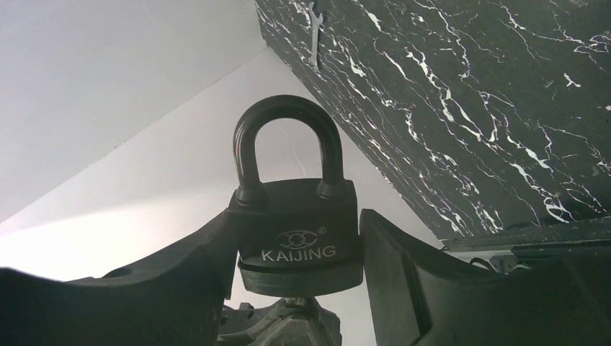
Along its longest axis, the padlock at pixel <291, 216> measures 87 millimetres.
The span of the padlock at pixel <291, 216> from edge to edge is 56 millimetres.
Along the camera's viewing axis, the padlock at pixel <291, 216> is 131 millimetres out.
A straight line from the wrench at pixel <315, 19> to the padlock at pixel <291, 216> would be 510 millimetres long.
